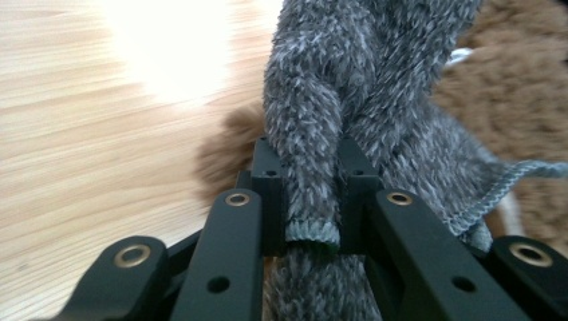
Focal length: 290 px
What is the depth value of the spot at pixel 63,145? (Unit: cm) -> 20.5 cm
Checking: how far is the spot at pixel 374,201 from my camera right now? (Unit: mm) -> 76 mm
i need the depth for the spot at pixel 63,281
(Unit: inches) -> 6.2 in
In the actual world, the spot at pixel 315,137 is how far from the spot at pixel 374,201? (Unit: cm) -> 2.8 cm
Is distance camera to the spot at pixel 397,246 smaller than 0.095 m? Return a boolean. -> true
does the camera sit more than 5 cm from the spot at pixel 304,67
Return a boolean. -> true
